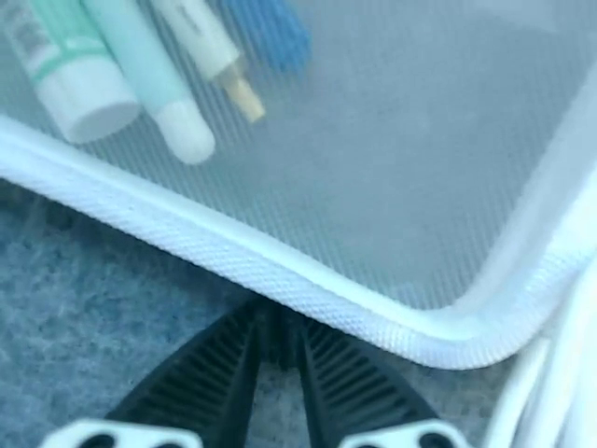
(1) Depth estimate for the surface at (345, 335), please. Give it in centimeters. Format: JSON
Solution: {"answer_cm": 11.0}
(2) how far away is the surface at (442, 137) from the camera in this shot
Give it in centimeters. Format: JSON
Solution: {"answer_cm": 11.3}
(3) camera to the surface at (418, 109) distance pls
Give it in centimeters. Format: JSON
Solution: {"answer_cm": 11.2}
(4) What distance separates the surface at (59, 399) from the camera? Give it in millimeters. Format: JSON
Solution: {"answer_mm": 127}
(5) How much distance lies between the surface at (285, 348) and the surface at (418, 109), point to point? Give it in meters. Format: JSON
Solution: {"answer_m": 0.074}
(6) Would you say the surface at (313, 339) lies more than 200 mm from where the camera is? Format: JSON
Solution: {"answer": false}
